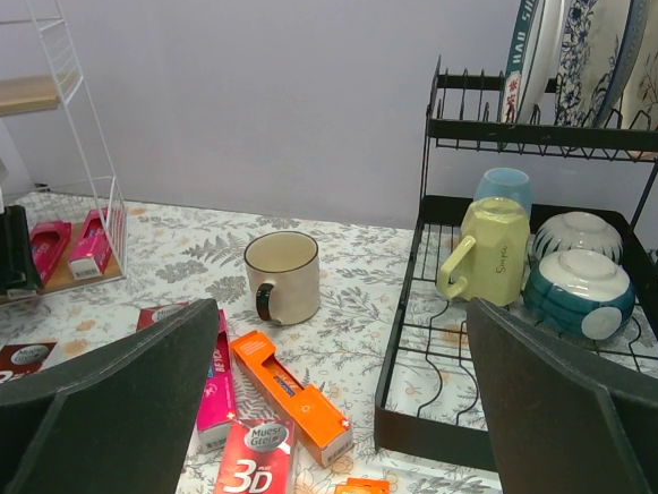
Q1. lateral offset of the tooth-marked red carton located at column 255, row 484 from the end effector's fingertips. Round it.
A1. Left: 3 in

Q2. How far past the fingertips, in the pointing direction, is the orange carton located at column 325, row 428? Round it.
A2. 2 in

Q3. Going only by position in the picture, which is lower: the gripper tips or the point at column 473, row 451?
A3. The point at column 473, row 451

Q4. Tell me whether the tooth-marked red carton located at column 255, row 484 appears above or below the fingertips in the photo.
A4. Below

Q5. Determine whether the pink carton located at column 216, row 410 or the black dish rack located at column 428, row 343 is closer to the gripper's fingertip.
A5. The pink carton

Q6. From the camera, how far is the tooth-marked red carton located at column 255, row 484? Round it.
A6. 14 in

